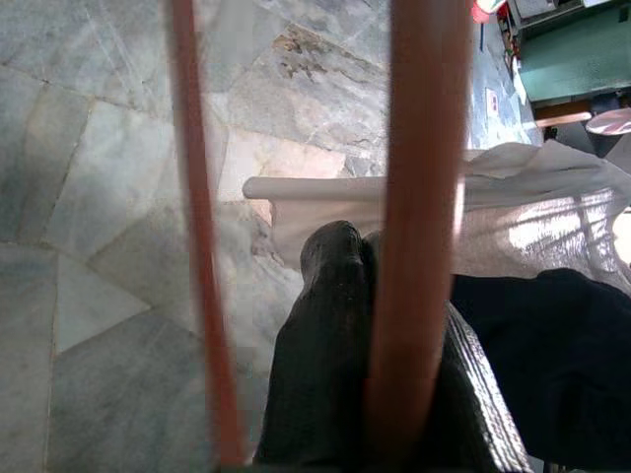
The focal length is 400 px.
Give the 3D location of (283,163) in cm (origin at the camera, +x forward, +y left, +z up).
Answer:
(101.4, 7.7, 17.9)

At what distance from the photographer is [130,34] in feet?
2.473

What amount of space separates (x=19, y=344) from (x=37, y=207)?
0.224m

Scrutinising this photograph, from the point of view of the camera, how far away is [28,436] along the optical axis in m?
0.653

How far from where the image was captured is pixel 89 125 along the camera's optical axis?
706mm

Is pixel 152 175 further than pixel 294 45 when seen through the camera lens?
No

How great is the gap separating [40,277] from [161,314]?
0.727 feet

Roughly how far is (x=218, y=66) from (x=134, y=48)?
0.182 metres

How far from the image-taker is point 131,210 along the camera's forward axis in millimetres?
756

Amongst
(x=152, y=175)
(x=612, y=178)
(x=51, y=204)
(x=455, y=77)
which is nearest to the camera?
(x=455, y=77)

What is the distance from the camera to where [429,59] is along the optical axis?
63 mm

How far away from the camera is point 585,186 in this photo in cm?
46.6

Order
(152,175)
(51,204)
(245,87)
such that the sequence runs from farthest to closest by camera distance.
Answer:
(245,87) > (152,175) > (51,204)

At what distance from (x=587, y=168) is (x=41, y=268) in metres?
0.809

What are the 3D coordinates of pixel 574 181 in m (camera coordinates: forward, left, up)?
(0.467, -0.310, 0.061)

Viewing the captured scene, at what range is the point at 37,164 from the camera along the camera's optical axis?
25.72 inches

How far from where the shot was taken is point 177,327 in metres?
0.821

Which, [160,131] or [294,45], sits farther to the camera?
[294,45]

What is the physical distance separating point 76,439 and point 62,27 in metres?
0.717

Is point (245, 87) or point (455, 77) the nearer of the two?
point (455, 77)

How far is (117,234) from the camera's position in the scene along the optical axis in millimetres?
740

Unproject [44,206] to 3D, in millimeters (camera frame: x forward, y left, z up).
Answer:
(661, 449, 45)

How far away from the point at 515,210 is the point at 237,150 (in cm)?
62.2
